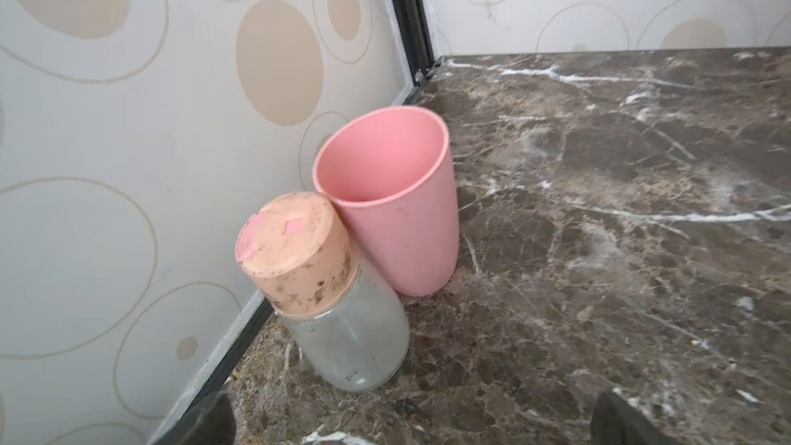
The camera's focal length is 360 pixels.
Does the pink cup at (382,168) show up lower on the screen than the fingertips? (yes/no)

no

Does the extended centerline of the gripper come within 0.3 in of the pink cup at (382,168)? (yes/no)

no

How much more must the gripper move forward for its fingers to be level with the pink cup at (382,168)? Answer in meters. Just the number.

0.161

